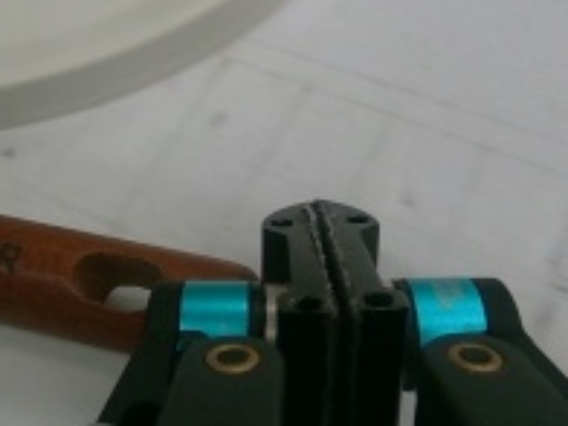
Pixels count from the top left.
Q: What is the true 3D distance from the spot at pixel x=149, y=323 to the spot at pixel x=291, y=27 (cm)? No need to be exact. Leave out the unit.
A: 9
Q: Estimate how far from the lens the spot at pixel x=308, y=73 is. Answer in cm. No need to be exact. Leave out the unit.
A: 14
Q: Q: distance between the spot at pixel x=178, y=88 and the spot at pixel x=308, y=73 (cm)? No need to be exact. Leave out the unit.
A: 3
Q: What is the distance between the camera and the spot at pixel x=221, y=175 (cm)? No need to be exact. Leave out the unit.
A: 13
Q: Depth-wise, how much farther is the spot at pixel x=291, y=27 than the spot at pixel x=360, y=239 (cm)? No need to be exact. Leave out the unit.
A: 6
